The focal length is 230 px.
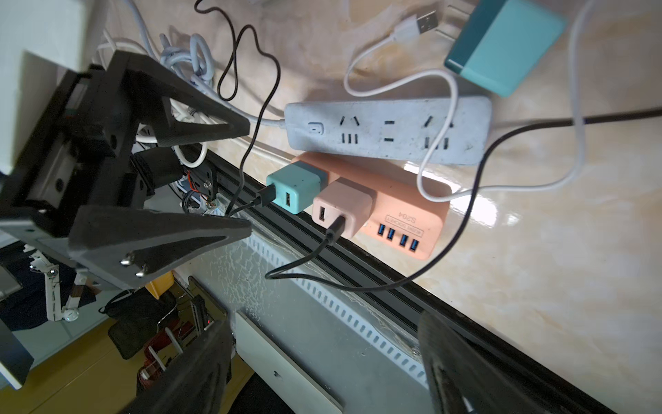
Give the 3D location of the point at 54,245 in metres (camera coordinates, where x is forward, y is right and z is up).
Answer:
(0.114, -0.132, -0.021)

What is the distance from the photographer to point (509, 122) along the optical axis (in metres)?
0.166

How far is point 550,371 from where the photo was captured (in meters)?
0.220

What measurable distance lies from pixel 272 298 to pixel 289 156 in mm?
291

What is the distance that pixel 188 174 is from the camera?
0.426 m

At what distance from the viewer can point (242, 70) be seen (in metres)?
0.282

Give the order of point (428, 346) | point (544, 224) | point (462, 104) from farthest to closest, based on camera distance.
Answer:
point (544, 224), point (462, 104), point (428, 346)

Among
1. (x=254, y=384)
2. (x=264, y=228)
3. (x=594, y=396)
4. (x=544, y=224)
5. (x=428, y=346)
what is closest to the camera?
(x=428, y=346)

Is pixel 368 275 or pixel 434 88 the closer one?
pixel 434 88

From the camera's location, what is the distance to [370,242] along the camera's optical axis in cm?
27.5

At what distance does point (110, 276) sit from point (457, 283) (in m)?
0.275

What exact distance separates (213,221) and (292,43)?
0.620 ft

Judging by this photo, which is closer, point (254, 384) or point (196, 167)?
point (196, 167)

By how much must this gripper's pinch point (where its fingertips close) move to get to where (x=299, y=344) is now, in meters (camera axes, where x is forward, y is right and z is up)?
(0.373, -0.051, -0.220)

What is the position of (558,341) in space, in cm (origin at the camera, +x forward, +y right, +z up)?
(20.4, 20.6, -11.5)

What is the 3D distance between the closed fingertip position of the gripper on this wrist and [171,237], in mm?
92

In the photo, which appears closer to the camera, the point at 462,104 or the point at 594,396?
the point at 462,104

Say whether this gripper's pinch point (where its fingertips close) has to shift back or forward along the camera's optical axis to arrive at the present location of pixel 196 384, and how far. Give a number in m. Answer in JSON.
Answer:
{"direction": "back", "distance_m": 0.026}

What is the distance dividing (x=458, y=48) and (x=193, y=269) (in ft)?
2.399

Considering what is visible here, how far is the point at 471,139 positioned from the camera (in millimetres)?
160

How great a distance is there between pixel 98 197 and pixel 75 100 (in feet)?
0.167

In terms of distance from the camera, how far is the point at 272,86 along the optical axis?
26.6cm

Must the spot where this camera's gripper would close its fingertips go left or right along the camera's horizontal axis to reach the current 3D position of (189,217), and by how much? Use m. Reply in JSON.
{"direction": "left", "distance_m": 0.075}

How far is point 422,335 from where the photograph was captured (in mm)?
92

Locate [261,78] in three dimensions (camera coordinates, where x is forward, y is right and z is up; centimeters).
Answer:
(27.0, -7.2, 13.3)

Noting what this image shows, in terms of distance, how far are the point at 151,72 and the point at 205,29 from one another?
0.602 ft

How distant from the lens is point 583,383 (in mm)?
205
